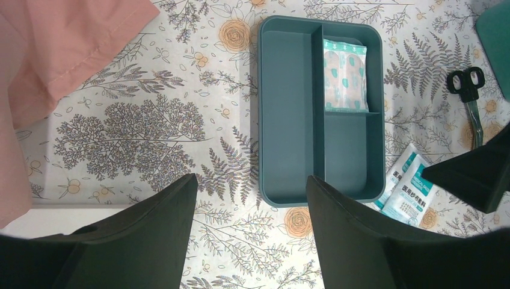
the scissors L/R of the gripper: right
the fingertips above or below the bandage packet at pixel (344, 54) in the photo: below
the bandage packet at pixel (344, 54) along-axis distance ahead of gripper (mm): 223
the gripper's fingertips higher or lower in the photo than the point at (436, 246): higher
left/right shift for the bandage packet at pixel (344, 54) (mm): 115 right
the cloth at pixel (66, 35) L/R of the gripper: left
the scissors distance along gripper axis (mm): 218
